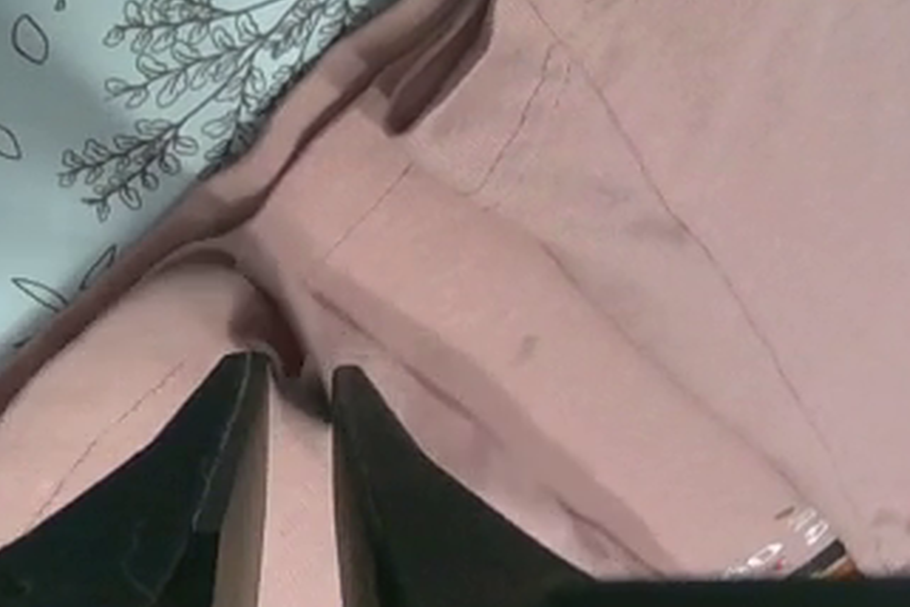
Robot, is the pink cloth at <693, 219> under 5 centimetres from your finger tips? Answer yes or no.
No.
